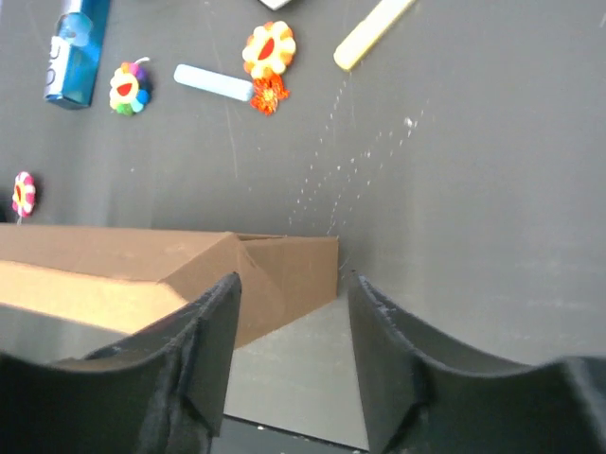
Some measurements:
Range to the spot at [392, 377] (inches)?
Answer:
2.8
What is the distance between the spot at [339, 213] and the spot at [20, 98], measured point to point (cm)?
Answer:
63.3
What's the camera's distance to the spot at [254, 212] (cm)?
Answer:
42.0
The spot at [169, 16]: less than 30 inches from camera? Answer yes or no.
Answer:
Yes
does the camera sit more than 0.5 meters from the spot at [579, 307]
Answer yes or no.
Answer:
No
